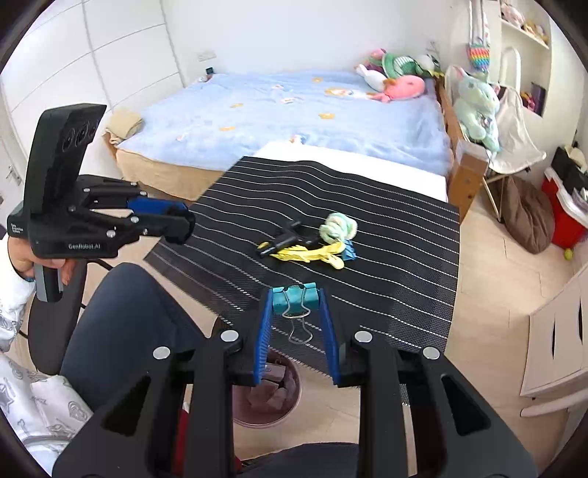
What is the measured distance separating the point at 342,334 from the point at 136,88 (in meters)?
2.443

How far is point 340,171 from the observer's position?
0.382m

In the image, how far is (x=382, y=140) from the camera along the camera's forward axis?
54.9 cm

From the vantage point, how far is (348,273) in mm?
254

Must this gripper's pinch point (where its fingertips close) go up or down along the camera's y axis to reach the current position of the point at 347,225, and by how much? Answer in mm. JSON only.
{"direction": "up", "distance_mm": 52}

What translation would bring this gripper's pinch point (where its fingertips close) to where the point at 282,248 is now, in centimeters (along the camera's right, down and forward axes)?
(-1.5, -2.4, 13.8)

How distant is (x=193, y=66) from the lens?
1633mm

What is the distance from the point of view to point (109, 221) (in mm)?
127

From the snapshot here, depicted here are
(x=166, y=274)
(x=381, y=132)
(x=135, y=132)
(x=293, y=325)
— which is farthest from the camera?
(x=135, y=132)

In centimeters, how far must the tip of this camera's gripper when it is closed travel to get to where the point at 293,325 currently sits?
10.8

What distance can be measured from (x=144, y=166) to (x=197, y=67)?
1.483 meters

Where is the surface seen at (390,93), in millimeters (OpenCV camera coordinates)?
(462, -694, 848)

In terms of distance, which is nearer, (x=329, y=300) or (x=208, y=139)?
(x=329, y=300)

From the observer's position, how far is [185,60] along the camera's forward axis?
5.210 ft

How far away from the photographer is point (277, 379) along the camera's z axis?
54.9 cm

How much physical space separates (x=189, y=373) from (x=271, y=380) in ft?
1.985

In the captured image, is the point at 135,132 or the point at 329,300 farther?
the point at 135,132

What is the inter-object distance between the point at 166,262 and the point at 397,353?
0.326 m

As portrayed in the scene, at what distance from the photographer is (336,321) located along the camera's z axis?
8.9 centimetres

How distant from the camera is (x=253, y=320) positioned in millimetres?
90

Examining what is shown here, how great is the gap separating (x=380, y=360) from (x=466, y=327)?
0.820 meters

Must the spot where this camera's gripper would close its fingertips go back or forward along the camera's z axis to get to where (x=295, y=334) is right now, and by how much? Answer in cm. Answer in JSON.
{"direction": "forward", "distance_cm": 8.7}

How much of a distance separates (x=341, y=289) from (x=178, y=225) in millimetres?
179

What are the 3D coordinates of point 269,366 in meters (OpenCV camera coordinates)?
(-0.069, 0.356, 0.554)

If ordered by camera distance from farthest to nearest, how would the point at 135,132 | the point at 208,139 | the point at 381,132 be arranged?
the point at 135,132
the point at 208,139
the point at 381,132

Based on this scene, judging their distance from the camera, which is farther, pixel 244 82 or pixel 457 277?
pixel 244 82

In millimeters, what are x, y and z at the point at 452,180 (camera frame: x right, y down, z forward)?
(316, -115, 359)
